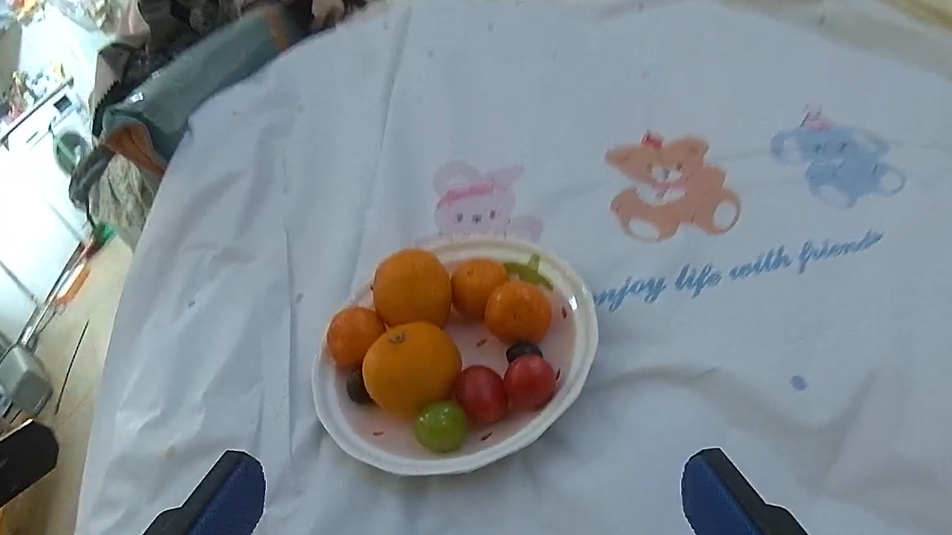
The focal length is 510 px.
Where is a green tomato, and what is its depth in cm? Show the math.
Location: (440, 425)
Opposite edges: (414, 427), (466, 427)
Size in pixels = 466 − 414 = 52 px
Real size ≈ 3.1 cm
Distance from the camera = focal length × real size ÷ size in pixels = 510 × 3.1 ÷ 52 = 30.4 cm
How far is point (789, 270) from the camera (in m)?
0.30
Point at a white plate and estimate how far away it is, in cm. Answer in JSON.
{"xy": [376, 437], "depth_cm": 31.8}
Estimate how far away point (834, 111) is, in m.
0.38
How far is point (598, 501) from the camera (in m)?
0.25
